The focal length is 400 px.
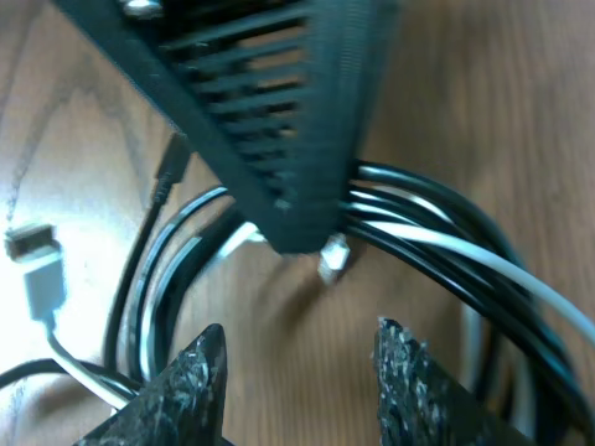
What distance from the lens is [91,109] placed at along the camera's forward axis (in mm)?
227

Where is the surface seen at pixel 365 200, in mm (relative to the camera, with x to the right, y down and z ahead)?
(17, -6, 100)

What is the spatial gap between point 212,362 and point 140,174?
0.16m

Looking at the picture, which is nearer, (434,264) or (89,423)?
(434,264)

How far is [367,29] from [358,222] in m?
0.05

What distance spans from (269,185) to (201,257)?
4.1cm

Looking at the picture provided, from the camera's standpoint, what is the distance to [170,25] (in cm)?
7.5

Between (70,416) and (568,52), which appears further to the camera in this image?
(568,52)

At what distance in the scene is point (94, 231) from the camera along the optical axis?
0.706 feet

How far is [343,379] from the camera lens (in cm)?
21.8

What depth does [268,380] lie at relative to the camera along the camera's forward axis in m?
0.21

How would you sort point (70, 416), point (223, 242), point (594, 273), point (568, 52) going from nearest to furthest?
point (223, 242)
point (70, 416)
point (594, 273)
point (568, 52)

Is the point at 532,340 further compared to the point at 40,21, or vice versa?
the point at 40,21

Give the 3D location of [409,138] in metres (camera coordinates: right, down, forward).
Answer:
(0.070, -0.053, 0.249)

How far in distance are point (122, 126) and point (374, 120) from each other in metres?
0.15

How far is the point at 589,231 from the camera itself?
10.02 inches

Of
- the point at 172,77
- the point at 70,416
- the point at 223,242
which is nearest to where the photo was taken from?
the point at 172,77

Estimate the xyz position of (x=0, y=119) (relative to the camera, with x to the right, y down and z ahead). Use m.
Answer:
(-0.165, -0.057, 0.219)

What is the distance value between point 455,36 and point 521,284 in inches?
8.98

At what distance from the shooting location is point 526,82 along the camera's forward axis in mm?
268

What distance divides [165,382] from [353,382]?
0.556ft

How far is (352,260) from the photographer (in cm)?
23.1

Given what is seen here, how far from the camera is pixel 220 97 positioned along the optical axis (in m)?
0.09
